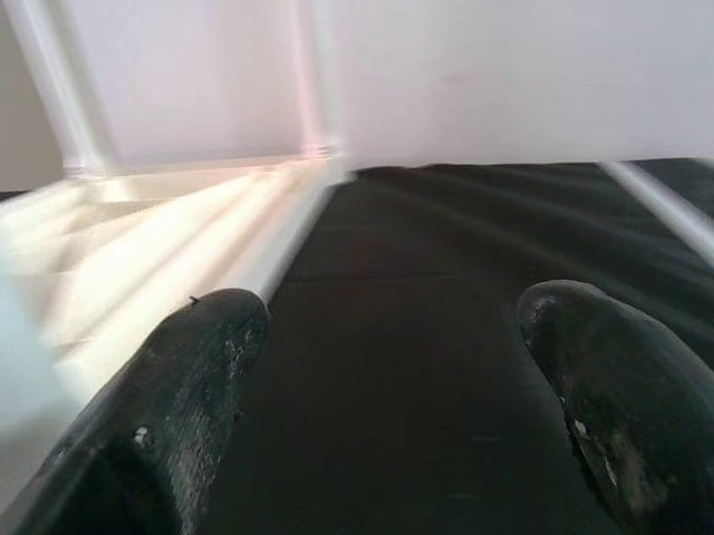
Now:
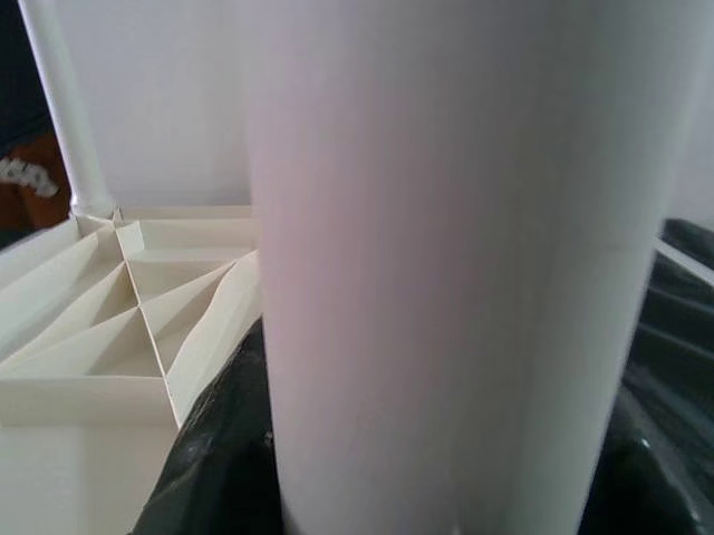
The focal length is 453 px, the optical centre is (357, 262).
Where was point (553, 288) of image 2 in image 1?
out of view
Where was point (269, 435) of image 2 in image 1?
out of view
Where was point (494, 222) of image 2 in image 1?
out of view
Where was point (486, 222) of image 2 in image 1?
out of view
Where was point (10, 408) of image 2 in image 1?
out of view
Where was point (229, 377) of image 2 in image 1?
on the gripper
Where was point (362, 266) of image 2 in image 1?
out of view
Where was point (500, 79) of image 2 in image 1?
out of view
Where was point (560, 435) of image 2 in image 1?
out of view
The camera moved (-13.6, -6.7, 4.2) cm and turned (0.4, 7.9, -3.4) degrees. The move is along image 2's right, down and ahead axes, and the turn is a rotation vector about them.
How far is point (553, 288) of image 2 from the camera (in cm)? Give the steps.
In image 1: out of view, so can't triangulate
Depth ≈ 5.1 cm
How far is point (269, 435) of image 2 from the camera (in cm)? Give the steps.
In image 1: out of view, so can't triangulate
Depth ≈ 6.2 cm
